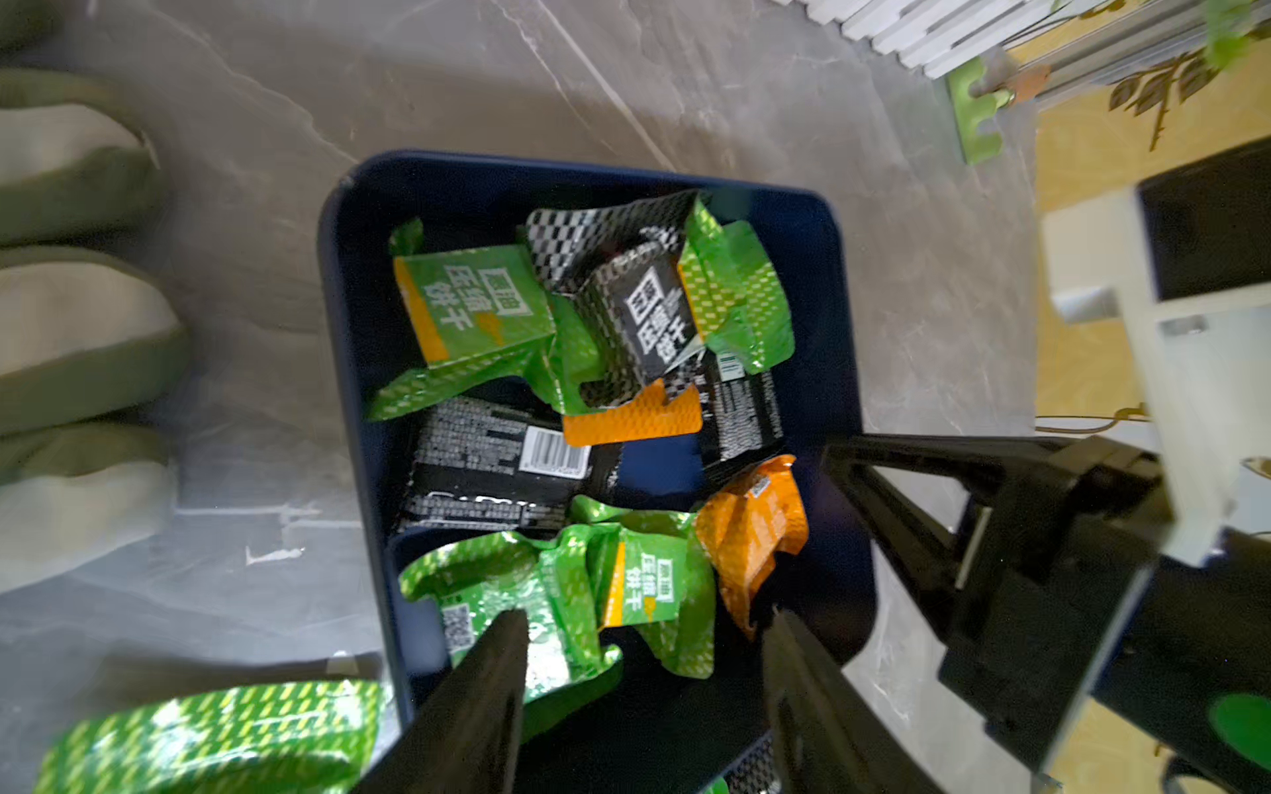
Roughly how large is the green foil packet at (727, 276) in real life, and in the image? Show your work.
Actual size ≈ 7.4 cm
Endpoints: (702, 204), (762, 371)
Size in pixels = √((762 - 702)² + (371 - 204)²) = 177 px
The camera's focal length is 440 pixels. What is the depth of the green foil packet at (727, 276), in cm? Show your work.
Distance = focal length · actual size / size in pixels = 440 · 7.4 / 177 = 18.4 cm
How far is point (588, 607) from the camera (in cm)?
16.1
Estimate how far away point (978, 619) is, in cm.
12.7
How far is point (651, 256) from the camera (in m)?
0.159
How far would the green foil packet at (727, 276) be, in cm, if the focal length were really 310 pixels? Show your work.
Distance = focal length · actual size / size in pixels = 310 · 7.4 / 177 = 13.0 cm
